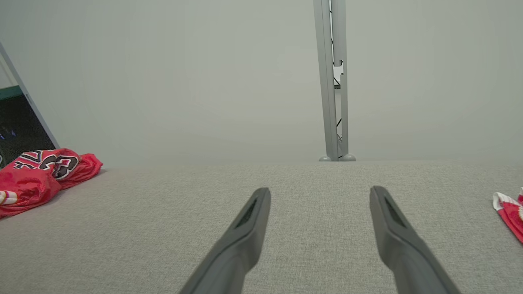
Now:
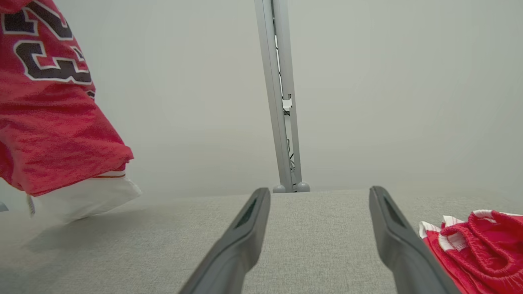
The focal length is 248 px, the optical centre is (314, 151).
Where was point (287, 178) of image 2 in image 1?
[333, 150]
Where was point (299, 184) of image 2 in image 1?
[346, 157]
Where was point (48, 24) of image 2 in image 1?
moved
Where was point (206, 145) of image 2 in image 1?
[256, 114]
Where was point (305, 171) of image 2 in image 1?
[353, 142]
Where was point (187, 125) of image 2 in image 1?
[239, 94]
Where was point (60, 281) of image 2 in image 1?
[138, 228]
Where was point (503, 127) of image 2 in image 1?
out of view
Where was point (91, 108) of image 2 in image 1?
moved
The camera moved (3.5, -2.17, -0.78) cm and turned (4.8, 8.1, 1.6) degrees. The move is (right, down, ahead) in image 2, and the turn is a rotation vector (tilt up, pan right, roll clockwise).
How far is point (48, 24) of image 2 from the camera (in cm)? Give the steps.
Same point in image 1: it moved, so can't triangulate
Estimated depth ≈ 23.9 cm
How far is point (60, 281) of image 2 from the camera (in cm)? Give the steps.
Same point in image 1: (138, 228)
Lens distortion: too large to triangulate
Estimated depth ≈ 25.9 cm
